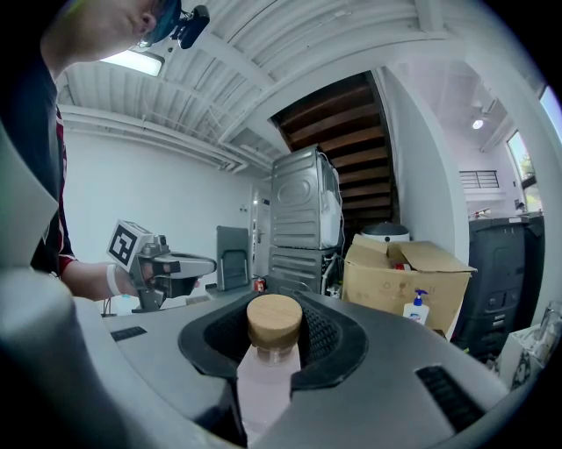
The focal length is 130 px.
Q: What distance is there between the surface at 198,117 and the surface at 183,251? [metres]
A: About 1.982 m.
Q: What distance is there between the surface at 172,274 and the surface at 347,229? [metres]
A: About 2.698 m.
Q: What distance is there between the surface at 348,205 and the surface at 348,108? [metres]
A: About 1.550 m.
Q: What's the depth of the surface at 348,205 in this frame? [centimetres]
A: About 223.7 cm.
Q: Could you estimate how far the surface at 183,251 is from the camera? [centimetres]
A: About 172.5 cm.
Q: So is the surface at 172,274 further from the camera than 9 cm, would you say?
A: Yes.
